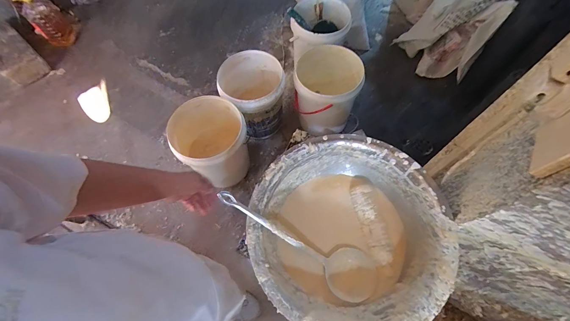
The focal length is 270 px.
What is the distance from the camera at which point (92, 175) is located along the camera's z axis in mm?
400

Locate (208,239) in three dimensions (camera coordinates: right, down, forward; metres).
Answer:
(-0.367, 0.384, 1.295)

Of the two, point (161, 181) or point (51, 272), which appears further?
point (161, 181)

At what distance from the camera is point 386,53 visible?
1881 millimetres

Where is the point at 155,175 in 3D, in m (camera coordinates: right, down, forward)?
(-0.239, 0.027, 0.493)

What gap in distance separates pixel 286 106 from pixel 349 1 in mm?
858

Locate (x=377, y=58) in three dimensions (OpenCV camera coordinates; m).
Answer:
(0.643, -0.714, 1.872)

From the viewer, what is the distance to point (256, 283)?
49.41 inches

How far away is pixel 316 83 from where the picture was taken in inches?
56.60

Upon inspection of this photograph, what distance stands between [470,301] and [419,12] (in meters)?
1.961

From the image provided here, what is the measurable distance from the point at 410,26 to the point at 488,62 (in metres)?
0.570

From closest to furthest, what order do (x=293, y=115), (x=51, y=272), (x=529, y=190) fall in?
(x=51, y=272) < (x=529, y=190) < (x=293, y=115)

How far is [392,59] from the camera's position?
1.851 m

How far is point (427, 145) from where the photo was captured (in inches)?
54.75

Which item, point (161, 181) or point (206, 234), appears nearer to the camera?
point (161, 181)

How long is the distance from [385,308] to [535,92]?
18.85 inches

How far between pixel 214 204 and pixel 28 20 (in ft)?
5.366

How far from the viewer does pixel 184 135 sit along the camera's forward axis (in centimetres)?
124.0

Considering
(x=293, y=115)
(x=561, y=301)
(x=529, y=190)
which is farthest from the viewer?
(x=293, y=115)

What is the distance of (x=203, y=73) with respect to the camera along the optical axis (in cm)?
161.1

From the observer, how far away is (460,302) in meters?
0.990

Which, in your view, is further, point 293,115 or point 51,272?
point 293,115

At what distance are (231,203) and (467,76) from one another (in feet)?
5.892
